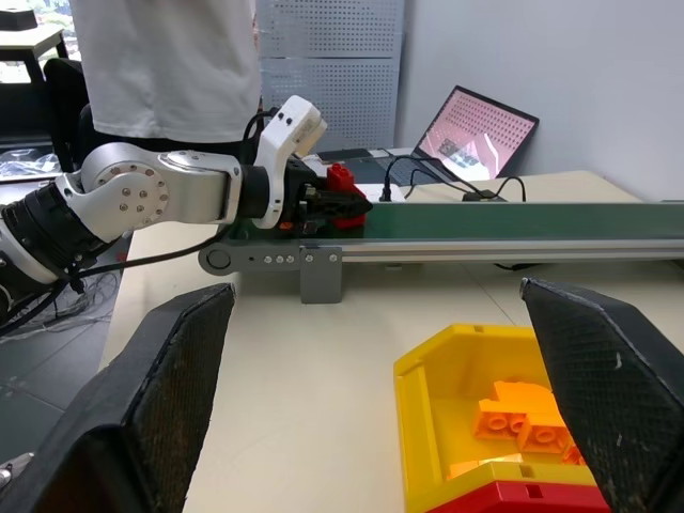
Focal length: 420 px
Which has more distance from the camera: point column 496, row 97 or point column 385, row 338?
point column 496, row 97

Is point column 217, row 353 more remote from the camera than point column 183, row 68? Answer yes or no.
no

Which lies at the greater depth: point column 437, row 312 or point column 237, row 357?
point column 437, row 312

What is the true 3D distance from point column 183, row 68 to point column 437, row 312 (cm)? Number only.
65.8

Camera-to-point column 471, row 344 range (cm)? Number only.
31.0

